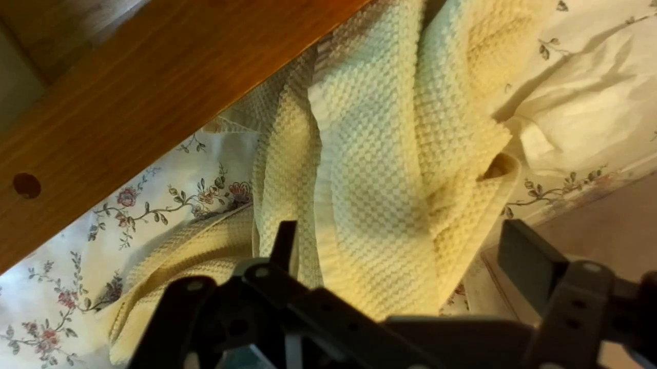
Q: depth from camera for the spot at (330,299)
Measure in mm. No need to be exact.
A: Approximately 93 millimeters
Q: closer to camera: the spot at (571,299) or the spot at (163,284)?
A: The spot at (571,299)
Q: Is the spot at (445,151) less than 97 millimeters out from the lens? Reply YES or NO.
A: NO
